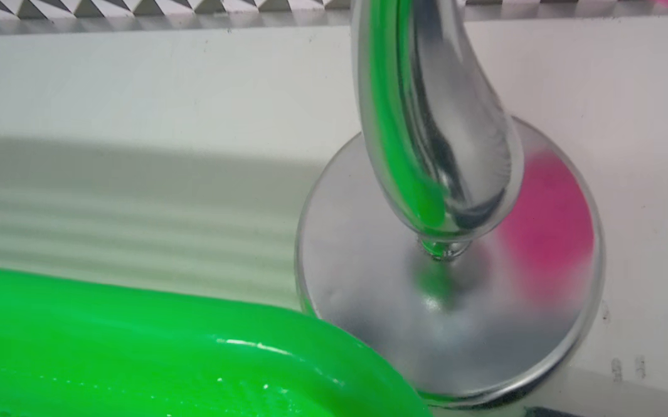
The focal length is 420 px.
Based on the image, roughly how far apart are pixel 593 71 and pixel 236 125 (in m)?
0.221

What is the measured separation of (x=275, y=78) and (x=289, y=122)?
36 mm

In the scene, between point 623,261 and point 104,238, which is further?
point 104,238

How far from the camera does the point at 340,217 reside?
0.224m

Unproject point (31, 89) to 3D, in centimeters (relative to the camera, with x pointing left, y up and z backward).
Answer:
(21.4, 7.8, -32.0)

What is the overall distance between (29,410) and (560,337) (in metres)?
0.263

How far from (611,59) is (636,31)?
1.04 inches

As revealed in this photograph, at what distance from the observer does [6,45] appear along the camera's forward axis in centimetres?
34.1

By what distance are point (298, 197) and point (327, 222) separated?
0.103 ft

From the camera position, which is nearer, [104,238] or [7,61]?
[104,238]

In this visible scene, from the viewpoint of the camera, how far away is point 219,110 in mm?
285

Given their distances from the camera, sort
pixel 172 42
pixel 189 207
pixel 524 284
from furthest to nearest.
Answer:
pixel 172 42 > pixel 189 207 > pixel 524 284

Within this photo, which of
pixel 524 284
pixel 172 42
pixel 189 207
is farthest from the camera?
pixel 172 42

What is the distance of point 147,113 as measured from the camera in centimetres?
29.4

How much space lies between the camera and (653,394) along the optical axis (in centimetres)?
18.1

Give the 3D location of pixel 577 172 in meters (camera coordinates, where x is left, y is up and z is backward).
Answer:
(-0.128, 0.017, -0.215)

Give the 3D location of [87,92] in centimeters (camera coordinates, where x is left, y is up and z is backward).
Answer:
(17.0, 7.4, -31.0)

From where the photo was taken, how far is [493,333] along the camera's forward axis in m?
0.186

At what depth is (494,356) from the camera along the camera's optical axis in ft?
0.598

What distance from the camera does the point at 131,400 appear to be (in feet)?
0.665

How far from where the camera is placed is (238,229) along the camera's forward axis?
0.813 ft

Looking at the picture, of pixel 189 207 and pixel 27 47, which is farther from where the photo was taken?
pixel 27 47

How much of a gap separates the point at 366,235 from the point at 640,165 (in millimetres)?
156
